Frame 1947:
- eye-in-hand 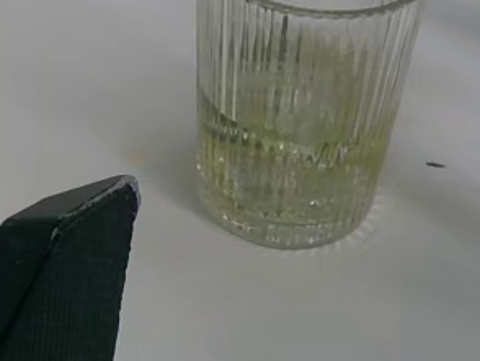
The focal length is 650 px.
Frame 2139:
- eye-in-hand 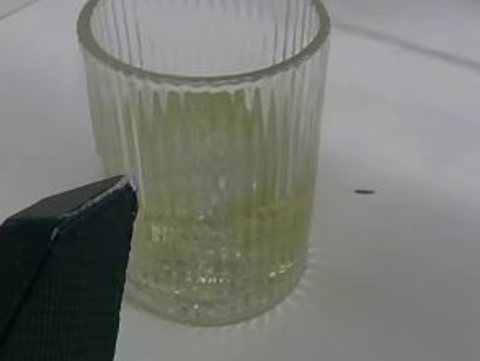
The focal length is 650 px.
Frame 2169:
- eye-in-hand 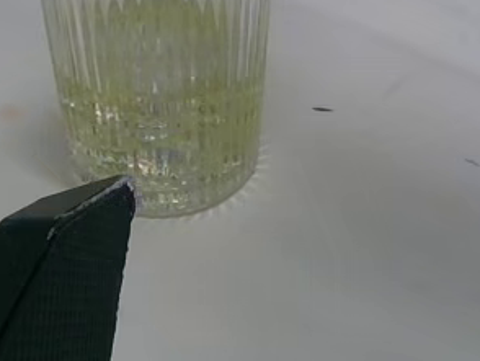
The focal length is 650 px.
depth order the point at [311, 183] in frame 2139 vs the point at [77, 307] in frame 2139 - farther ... the point at [311, 183] in frame 2139
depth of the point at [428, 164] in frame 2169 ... 0.239m
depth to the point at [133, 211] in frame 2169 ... 0.102m
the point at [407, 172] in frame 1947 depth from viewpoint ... 0.251m
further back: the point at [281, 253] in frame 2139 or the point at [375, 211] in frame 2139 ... the point at [375, 211] in frame 2139
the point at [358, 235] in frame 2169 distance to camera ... 0.216m
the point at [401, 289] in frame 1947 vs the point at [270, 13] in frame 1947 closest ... the point at [270, 13] in frame 1947
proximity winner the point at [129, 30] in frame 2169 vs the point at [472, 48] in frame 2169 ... the point at [129, 30] in frame 2169
